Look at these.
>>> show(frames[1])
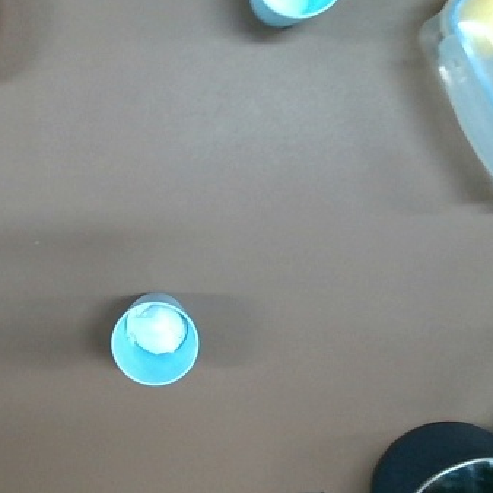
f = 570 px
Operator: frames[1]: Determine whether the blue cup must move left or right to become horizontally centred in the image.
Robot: Right
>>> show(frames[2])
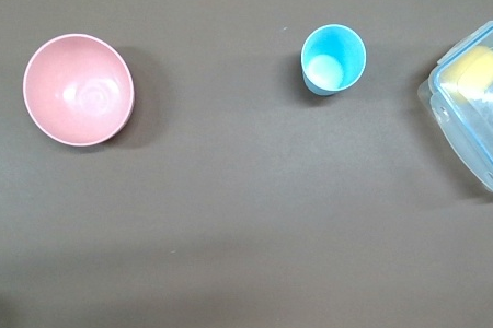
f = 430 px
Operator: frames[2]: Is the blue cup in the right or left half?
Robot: Right
